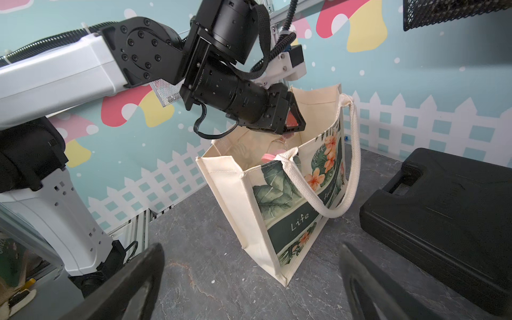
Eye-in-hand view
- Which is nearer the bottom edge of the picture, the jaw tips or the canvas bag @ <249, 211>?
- the jaw tips
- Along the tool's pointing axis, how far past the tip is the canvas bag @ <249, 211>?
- 13.7 centimeters
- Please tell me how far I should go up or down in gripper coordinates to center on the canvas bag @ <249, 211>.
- down: 9.7 centimeters
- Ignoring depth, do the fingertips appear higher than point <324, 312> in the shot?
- yes
